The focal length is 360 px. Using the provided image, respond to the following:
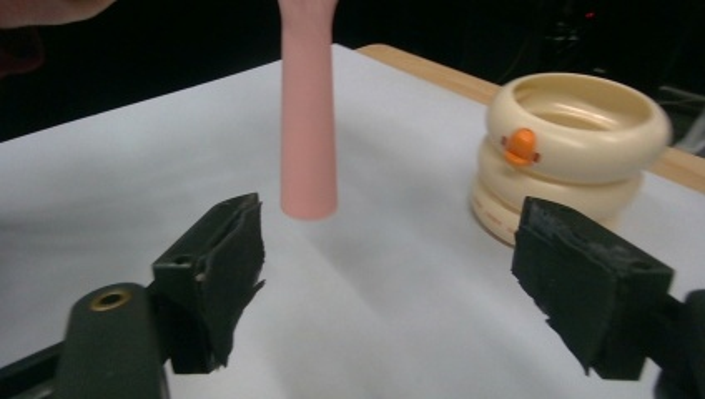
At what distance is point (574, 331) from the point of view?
75 mm

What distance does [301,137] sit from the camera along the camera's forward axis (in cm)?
16.9

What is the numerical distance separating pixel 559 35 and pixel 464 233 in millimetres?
1633

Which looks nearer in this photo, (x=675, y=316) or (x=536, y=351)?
(x=675, y=316)

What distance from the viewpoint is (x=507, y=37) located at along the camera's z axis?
56.79 inches

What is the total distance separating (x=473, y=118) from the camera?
403 mm

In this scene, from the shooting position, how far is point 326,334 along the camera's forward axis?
221mm

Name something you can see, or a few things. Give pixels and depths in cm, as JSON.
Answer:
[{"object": "small orange knob", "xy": [521, 143], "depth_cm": 20.9}]

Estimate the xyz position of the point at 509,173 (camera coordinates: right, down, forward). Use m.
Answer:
(0.101, -0.017, 0.230)

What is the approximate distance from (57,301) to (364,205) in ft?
0.765

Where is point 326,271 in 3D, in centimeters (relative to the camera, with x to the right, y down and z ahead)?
(-1.7, 5.1, 25.6)

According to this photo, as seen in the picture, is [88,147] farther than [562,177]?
Yes

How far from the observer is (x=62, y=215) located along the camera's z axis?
31.6 cm

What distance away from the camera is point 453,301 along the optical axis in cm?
23.3

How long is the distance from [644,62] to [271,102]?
157.1 centimetres

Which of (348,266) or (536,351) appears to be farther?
(348,266)

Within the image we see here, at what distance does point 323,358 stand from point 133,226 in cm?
20.1

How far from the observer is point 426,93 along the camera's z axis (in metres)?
0.455
